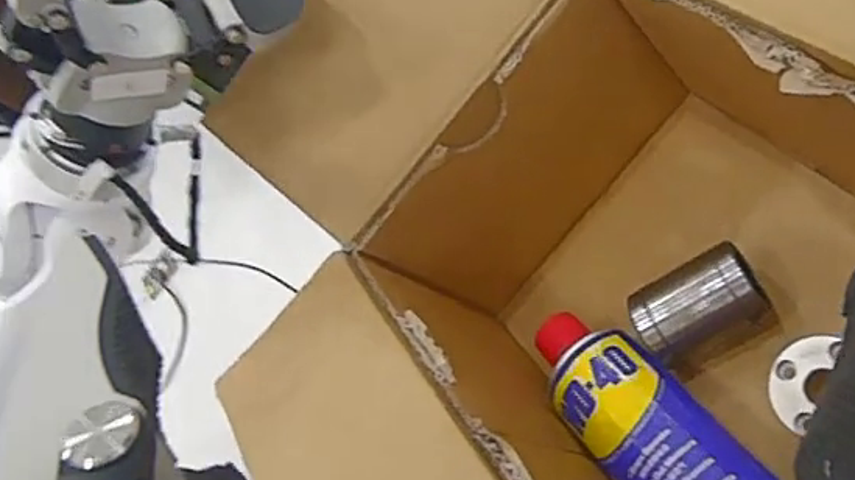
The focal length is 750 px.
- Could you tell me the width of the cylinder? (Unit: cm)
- 7.8 cm.
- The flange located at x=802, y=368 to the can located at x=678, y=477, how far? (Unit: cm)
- 9.2 cm.
